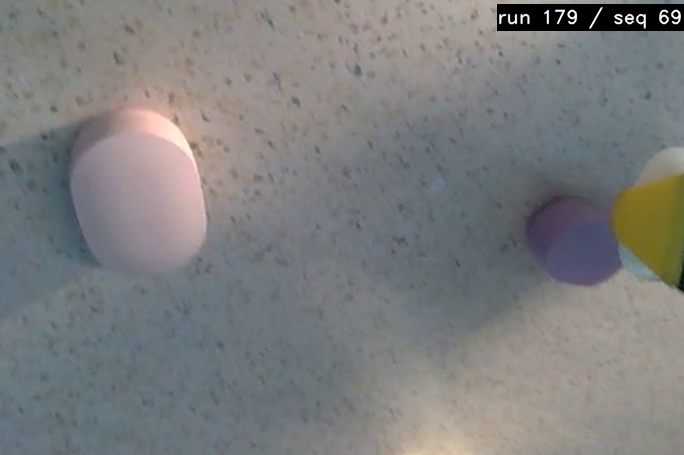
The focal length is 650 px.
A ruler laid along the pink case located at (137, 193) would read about 2.3 inches.
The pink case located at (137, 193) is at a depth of 8.4 inches.
